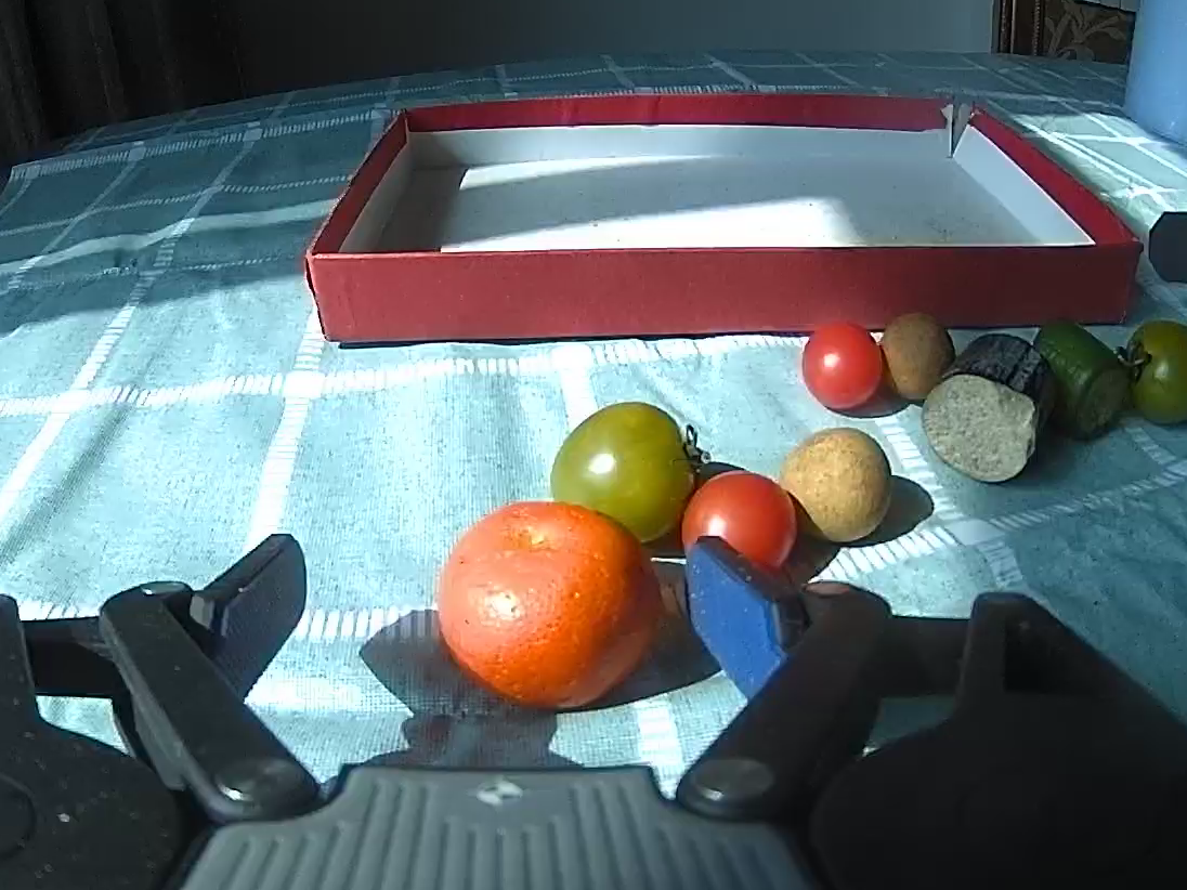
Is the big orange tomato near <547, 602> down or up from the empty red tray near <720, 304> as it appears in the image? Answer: down
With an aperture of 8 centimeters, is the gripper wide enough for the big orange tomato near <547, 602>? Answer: yep
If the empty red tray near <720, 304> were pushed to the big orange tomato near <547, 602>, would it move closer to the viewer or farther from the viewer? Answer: closer
